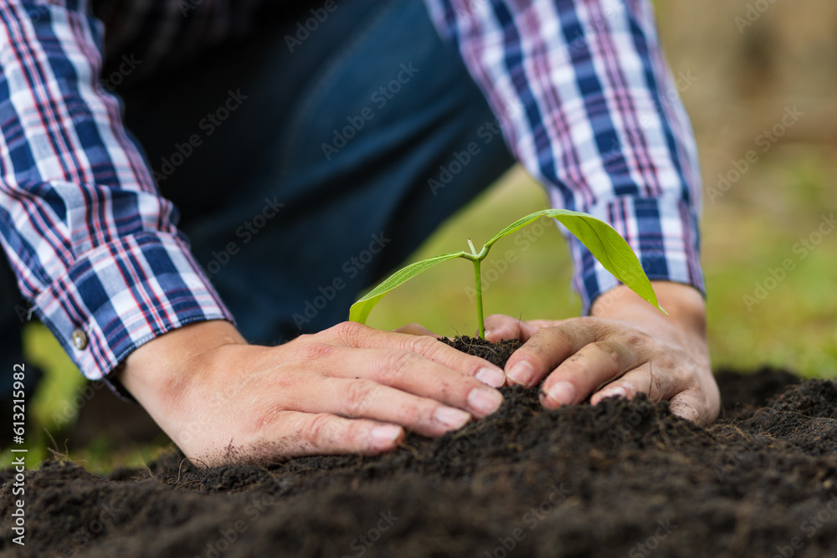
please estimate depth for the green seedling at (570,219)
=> Approx. 17.0 inches.
